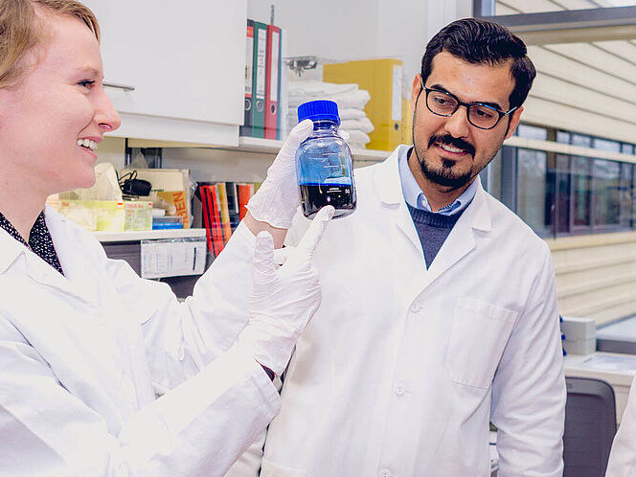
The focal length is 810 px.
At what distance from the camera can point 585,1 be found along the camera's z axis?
332 cm

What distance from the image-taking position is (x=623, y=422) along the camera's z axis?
146cm

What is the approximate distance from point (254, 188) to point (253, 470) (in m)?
1.20

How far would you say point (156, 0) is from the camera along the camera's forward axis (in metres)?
2.15

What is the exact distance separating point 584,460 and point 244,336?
139 cm

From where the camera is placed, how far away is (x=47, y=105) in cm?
110

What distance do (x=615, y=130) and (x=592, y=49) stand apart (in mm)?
369

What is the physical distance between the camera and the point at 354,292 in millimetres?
1542

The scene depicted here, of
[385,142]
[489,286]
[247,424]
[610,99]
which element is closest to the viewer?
[247,424]

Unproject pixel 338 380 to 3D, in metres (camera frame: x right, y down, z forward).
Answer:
(0.04, 0.26, 1.50)

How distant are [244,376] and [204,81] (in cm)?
136

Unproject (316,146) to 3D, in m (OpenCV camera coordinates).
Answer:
(0.00, -0.15, 1.34)

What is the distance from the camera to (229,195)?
8.32ft

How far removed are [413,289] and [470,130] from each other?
0.33m

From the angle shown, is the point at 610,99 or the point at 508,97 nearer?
the point at 508,97

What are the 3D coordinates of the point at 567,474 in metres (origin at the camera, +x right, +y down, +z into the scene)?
(0.68, 0.65, 2.17)

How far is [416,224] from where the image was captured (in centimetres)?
166

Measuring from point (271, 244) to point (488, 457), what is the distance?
0.66 metres

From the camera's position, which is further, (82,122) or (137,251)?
(137,251)

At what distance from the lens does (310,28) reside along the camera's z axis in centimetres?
322

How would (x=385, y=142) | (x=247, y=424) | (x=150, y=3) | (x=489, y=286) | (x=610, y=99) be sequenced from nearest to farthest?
(x=247, y=424)
(x=489, y=286)
(x=150, y=3)
(x=385, y=142)
(x=610, y=99)

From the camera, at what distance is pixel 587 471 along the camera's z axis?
2145mm

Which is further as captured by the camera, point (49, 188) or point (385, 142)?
point (385, 142)
